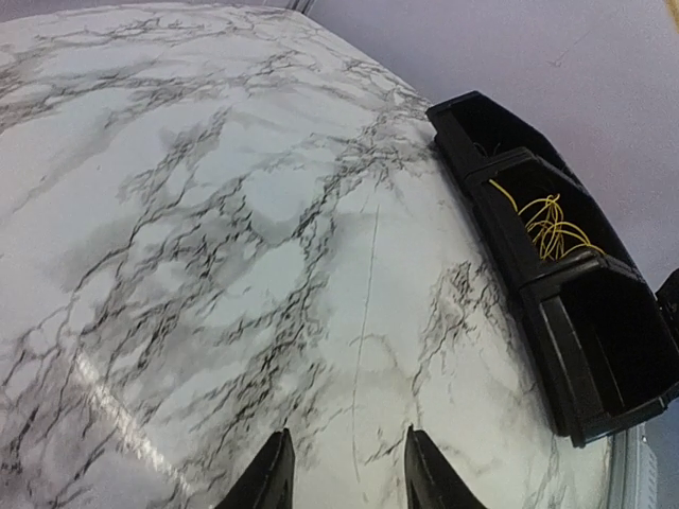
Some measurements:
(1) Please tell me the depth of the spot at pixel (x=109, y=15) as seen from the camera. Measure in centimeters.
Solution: 27.4
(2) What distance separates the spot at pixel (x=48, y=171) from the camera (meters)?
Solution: 0.147
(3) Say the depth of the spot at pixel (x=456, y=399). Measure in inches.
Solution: 7.4
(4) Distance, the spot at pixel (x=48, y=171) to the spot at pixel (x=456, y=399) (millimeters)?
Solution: 265
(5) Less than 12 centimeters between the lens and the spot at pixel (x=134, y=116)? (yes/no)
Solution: No.
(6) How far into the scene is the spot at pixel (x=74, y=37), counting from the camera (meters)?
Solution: 0.224
